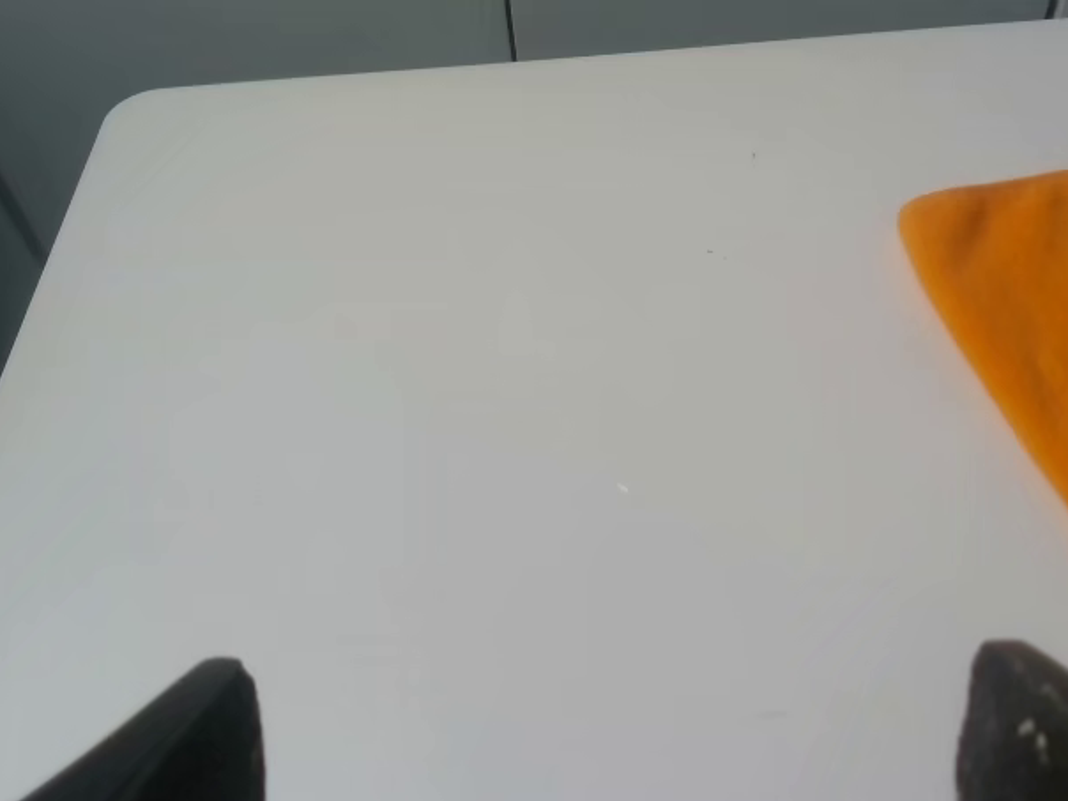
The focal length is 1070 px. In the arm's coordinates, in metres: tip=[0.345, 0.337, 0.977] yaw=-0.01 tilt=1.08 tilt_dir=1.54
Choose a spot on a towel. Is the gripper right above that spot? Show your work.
Towel: at (1040, 336)
Where the gripper would land: below the picture
Error right in the picture: about 0.210 m
Error up in the picture: about 0.271 m
Picture right, in the arm's axes = (cos(yaw), sin(yaw)) = (cos(-0.01), sin(-0.01)) = (1.000, -0.010)
Picture up, in the arm's axes = (-sin(yaw), cos(yaw)) = (0.010, 1.000)
Move = error right * picture right + error up * picture up = 0.210 * (1.000, -0.010) + 0.271 * (0.010, 1.000) = (0.213, 0.269) m
Target = tip + move = (0.345, 0.337) + (0.213, 0.269) = (0.558, 0.606) m
Length of the move = sqrt(0.213^2 + 0.269^2) = 0.343 m
Lined up (within 0.02 m)? 0.343 >= 0.02, so no
